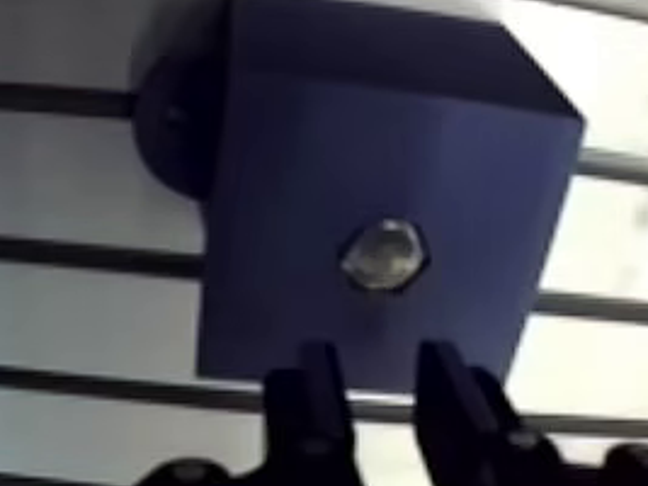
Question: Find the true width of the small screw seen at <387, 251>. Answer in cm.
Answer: 1.8 centimeters

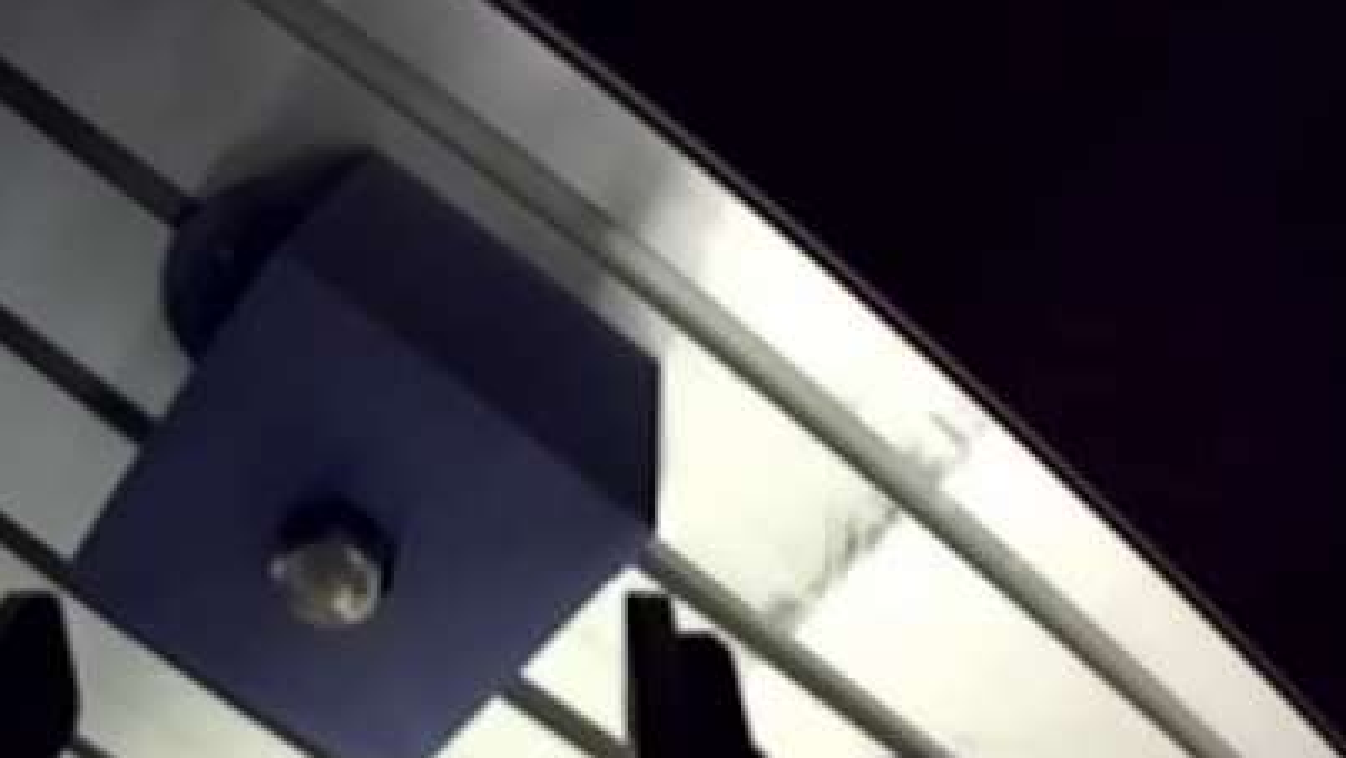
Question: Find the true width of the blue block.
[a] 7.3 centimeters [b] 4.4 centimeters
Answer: [a]

